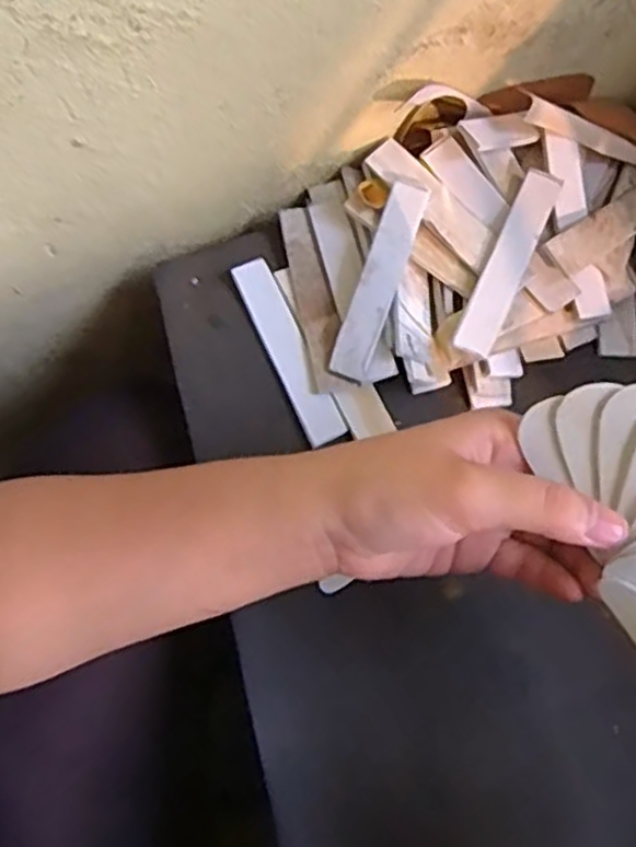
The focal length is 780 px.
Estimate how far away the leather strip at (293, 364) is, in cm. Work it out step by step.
Edge pixels: (244, 263), (332, 443)
Real size ≈ 10.6 cm
Apparent size = sqrt((332 - 244)^2 + (443 - 263)^2) = 200 px
Depth = focal length * real size / apparent size = 780 * 10.6 / 200 = 41.3 cm
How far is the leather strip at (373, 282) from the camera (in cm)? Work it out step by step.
Edge pixels: (412, 184), (345, 378)
Real size ≈ 10.7 cm
Apparent size = sqrt((412 - 345)^2 + (378 - 184)^2) = 205 px
Depth = focal length * real size / apparent size = 780 * 10.7 / 205 = 40.7 cm
